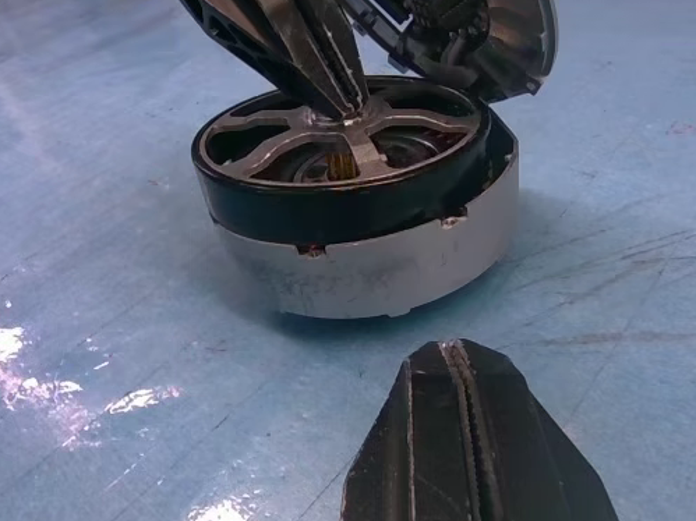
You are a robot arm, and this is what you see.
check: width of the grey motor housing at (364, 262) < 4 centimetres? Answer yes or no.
no

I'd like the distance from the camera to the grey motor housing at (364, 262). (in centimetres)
13.9 centimetres

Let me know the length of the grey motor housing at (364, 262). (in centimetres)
8.5 centimetres

